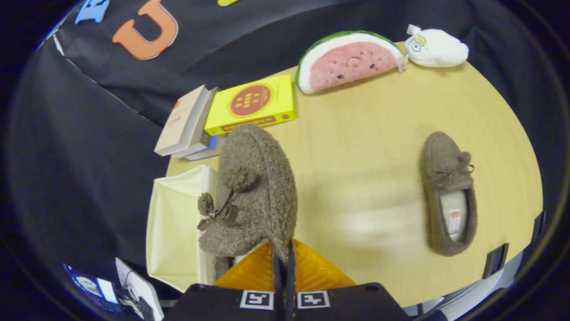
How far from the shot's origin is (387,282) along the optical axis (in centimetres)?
22.1

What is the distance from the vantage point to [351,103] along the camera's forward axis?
1.451ft

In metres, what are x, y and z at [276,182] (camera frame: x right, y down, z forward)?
(-0.006, 0.018, 0.136)

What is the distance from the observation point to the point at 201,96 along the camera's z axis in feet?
1.960

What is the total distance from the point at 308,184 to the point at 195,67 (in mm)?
737

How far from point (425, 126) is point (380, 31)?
0.535m

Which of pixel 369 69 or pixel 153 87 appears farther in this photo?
pixel 153 87

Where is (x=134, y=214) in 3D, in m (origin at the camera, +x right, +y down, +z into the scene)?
(-0.899, 0.372, 0.815)

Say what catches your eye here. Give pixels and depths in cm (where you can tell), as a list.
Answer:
- held shoe (252, 195)
- table (374, 135): 37.6 cm

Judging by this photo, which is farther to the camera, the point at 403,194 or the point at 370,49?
the point at 370,49

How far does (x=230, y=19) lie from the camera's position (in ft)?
1.580

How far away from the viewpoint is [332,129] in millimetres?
427

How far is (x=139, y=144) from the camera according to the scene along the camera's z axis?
2.814 feet

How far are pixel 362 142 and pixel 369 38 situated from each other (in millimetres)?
316

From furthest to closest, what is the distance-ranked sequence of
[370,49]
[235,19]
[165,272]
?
[235,19]
[370,49]
[165,272]

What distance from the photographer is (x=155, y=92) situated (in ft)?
2.452

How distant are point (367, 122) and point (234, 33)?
609mm

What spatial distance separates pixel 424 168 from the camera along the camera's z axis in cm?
27.5
